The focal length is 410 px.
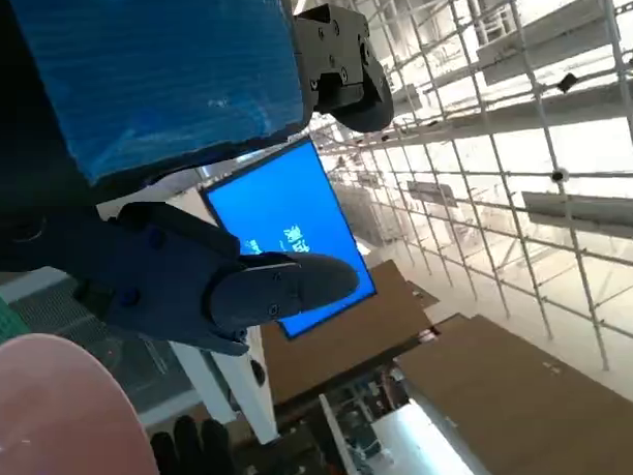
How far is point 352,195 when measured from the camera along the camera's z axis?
20.110 feet

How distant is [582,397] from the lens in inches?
96.45

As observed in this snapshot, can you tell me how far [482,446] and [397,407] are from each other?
89.6cm

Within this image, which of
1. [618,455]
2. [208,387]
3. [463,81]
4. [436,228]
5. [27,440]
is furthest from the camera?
[436,228]

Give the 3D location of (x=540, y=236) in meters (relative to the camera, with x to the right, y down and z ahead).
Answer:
(1.926, -0.009, 3.482)

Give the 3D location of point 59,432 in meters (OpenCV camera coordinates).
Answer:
(-0.190, 0.144, 0.294)

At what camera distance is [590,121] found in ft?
8.087

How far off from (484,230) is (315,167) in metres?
3.371

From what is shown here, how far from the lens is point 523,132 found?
3154 mm

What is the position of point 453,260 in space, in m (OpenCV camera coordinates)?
(1.595, 0.265, 4.726)

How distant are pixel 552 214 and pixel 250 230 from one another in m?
2.863

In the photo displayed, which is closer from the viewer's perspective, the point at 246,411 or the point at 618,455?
the point at 246,411

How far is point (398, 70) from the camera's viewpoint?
4.290 m

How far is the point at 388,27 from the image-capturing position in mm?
4156

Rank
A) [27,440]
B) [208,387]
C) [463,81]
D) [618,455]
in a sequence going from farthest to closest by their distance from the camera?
[463,81], [618,455], [208,387], [27,440]

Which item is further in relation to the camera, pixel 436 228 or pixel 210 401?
pixel 436 228

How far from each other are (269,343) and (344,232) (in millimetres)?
2448

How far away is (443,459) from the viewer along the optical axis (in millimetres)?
2624

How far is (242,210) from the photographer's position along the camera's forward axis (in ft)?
3.954

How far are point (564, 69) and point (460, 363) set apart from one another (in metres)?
2.127

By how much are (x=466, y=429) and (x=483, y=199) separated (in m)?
2.275

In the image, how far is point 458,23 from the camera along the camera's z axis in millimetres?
3282

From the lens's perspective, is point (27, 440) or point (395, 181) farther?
point (395, 181)
